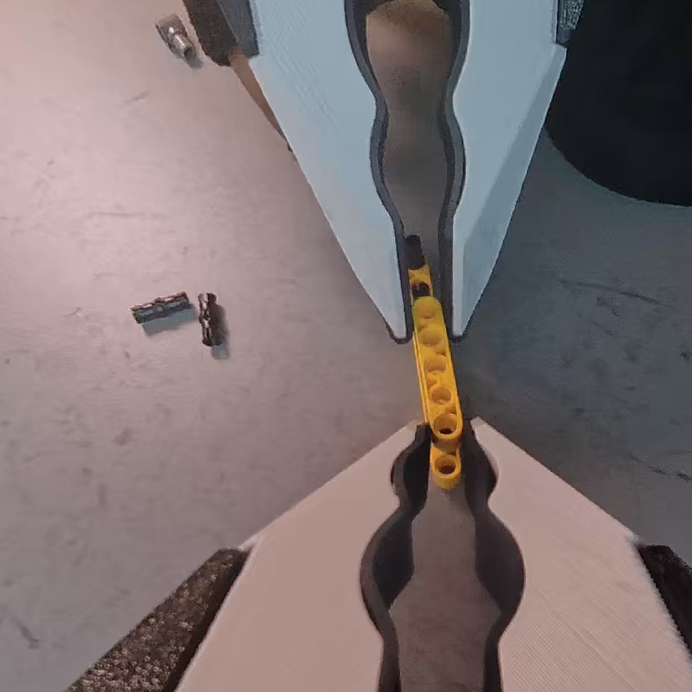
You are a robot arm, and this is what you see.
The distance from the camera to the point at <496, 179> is 0.149 m.
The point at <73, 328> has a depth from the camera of 0.210 m.
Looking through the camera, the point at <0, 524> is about 0.179 m away.
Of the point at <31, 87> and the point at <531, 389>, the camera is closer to the point at <531, 389>.
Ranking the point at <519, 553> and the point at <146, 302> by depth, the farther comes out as the point at <146, 302>.
